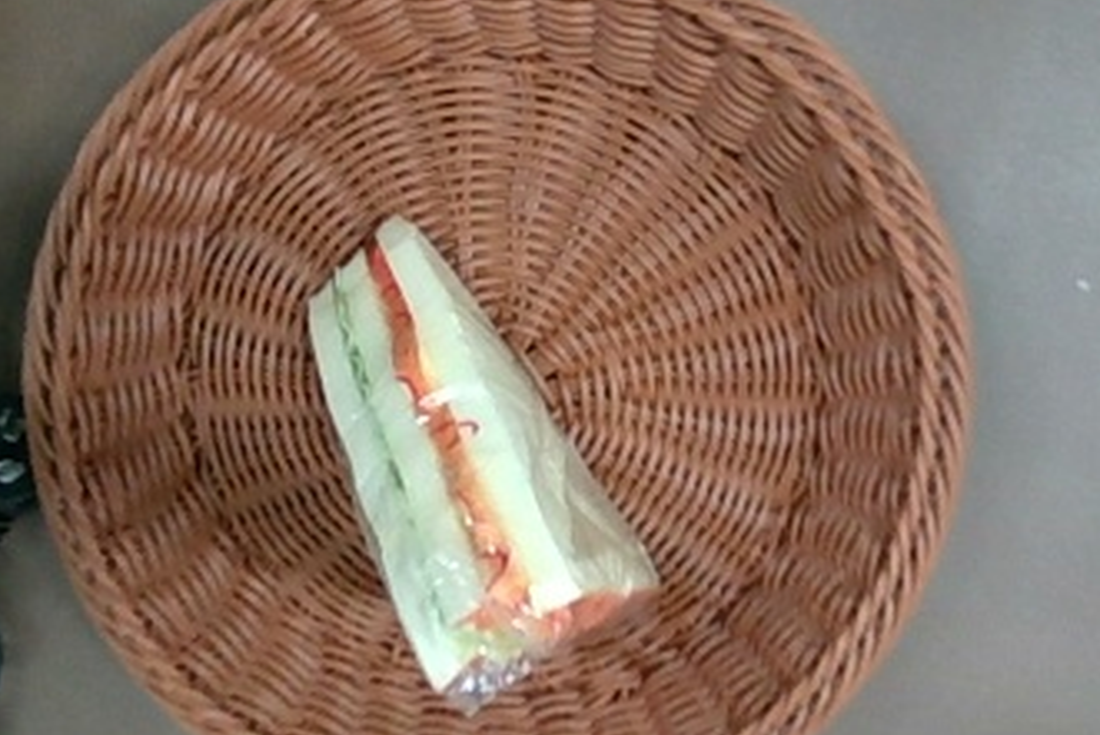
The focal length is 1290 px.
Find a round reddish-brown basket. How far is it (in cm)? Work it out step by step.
Position in the image: (689, 217)
Edge pixels: (28, 380), (968, 380)
Size in the image = 968 − 28 = 940 px
True size ≈ 29.0 cm
Depth = focal length × true size ÷ size in the image = 1290 × 29.0 ÷ 940 = 39.8 cm
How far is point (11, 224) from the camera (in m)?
0.447
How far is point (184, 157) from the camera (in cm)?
40.3
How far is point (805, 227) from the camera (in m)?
0.419
